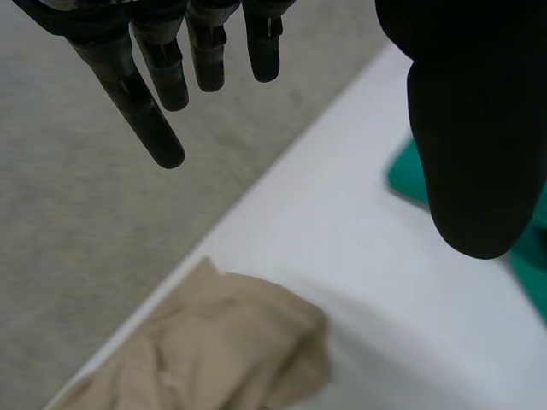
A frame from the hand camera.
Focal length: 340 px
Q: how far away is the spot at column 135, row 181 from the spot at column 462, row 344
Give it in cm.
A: 53.4 cm
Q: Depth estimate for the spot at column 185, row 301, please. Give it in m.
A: 0.435 m
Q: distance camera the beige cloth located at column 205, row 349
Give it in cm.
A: 30.0 cm
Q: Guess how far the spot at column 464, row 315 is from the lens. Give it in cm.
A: 23.1 cm
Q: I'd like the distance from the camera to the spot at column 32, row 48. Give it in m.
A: 0.497 m
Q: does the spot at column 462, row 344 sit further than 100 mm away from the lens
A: yes
